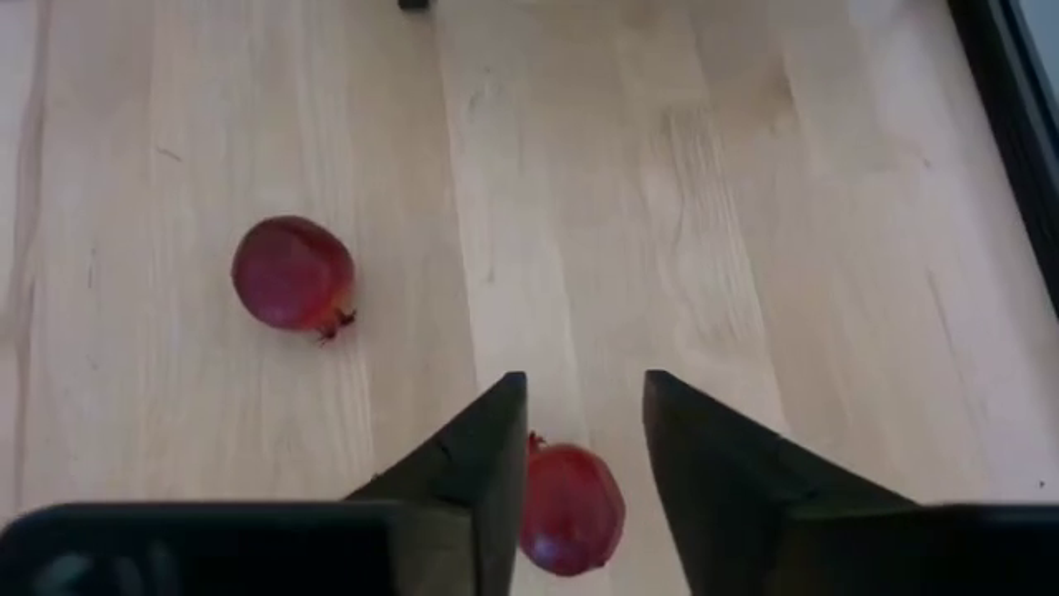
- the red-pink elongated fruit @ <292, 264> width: 4.6 centimetres.
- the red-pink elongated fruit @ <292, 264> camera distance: 20.5 centimetres.
